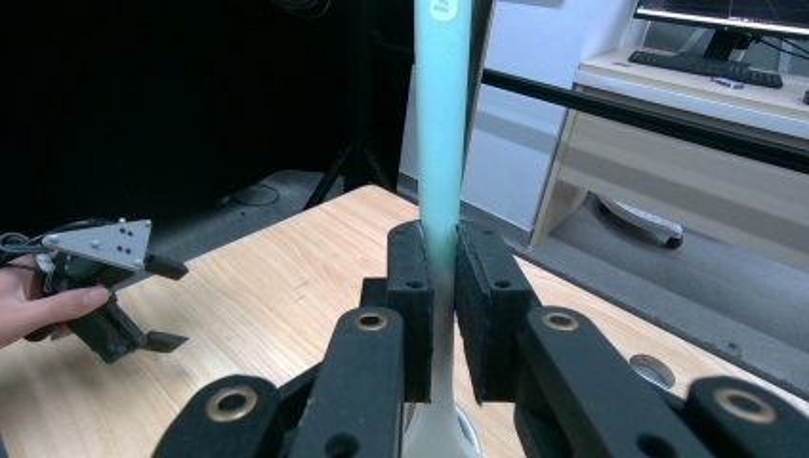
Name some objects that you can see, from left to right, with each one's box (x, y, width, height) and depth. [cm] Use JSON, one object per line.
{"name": "black tripod", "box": [305, 0, 88, 210], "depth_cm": 177.9}
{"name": "white desk", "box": [530, 50, 279, 221], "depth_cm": 121.7}
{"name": "black keyboard", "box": [628, 52, 154, 36], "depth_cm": 137.7}

